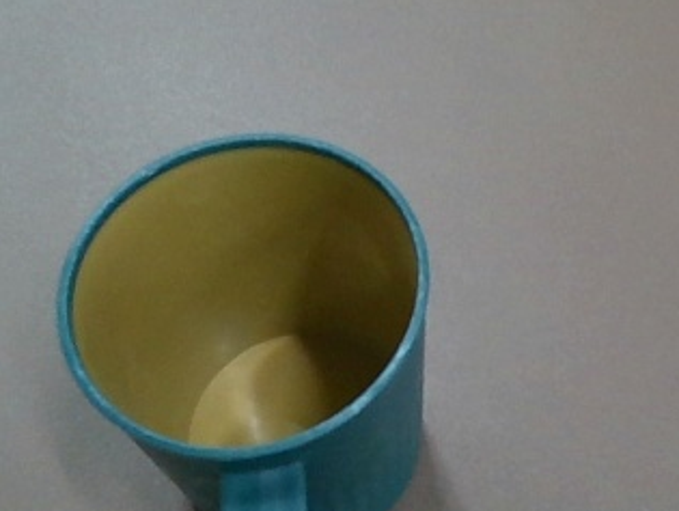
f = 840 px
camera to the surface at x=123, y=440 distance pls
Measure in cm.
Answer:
The z-distance from the camera to the surface at x=123, y=440 is 27.4 cm.
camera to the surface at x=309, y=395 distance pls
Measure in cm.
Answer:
The z-distance from the camera to the surface at x=309, y=395 is 27.4 cm.
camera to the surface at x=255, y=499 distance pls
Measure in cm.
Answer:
The z-distance from the camera to the surface at x=255, y=499 is 16.9 cm.
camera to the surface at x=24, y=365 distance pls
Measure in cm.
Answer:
The z-distance from the camera to the surface at x=24, y=365 is 29.3 cm.
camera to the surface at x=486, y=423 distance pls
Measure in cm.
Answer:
The z-distance from the camera to the surface at x=486, y=423 is 26.5 cm.
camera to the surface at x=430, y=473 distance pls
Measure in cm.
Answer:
The z-distance from the camera to the surface at x=430, y=473 is 25.8 cm.
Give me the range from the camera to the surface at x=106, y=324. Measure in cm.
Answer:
The camera sees the surface at x=106, y=324 at a depth of 20.9 cm.
